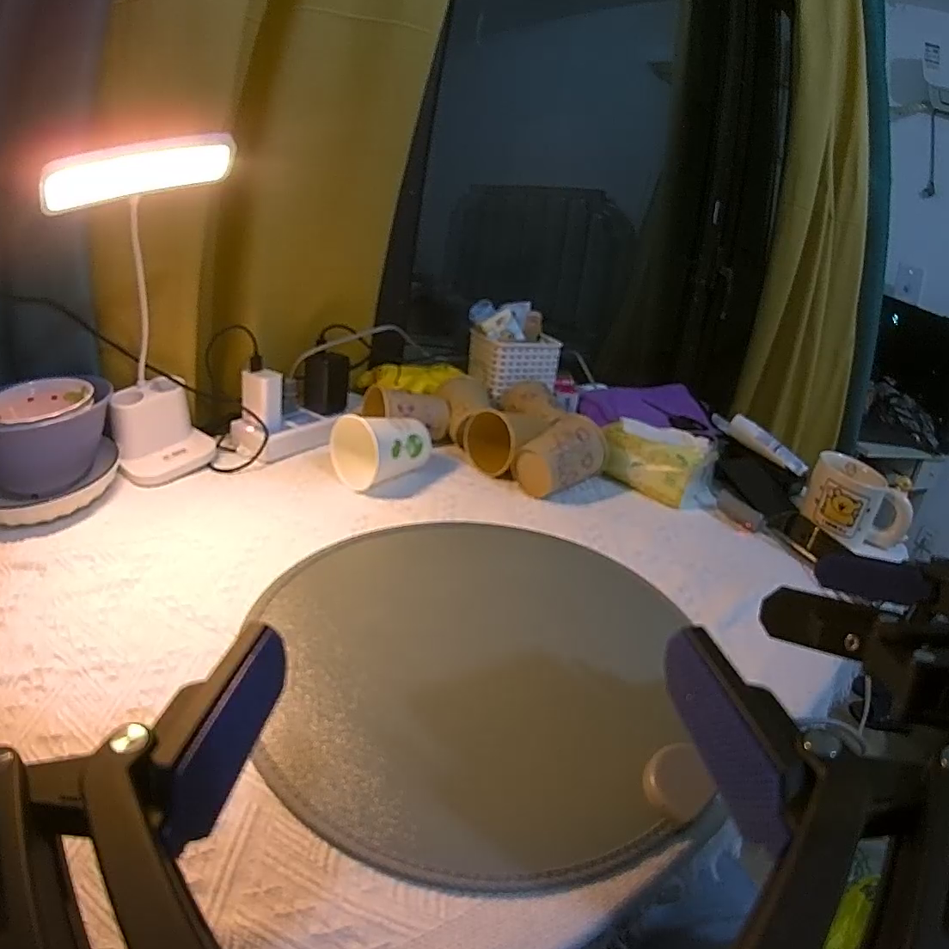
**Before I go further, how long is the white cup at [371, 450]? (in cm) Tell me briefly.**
Around 10.1 centimeters long.

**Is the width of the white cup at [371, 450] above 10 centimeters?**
Nope.

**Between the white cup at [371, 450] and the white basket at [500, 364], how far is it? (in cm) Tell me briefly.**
25.3 centimeters or so.

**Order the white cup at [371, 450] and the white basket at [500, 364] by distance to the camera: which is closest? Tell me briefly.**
Going with the white cup.

